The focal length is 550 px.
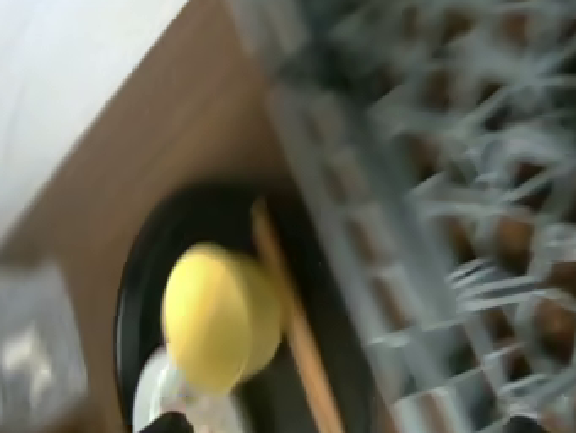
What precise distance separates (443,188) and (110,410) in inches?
20.74

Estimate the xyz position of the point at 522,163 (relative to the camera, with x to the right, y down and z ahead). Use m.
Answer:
(0.136, -0.031, 0.306)

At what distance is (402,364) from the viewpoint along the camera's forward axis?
271 mm

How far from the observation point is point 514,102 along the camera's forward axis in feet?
1.020

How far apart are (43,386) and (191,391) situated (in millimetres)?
345

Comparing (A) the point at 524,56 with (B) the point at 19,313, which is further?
(B) the point at 19,313

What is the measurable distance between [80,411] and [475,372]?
0.601 m

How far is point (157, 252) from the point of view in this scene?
595 millimetres

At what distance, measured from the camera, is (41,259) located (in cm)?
82.9

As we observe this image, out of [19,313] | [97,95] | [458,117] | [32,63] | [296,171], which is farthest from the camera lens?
[19,313]

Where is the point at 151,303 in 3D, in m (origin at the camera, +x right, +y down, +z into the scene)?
(-0.146, 0.095, 0.608)

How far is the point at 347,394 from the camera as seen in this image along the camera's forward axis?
40.9 cm

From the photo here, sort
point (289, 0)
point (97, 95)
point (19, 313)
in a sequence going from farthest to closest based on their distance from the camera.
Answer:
point (19, 313) > point (97, 95) > point (289, 0)

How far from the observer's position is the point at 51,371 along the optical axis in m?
0.770

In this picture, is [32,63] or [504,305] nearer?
[504,305]

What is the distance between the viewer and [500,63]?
31.9 centimetres

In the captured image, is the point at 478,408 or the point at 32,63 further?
the point at 32,63

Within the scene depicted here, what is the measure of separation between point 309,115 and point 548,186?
0.477 ft

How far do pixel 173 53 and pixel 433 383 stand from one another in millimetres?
451

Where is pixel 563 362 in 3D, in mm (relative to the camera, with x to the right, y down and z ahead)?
(153, 81, 287)

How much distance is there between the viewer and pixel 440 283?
0.324 meters

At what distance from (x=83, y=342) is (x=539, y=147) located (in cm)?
62.7

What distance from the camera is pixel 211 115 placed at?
1.787ft
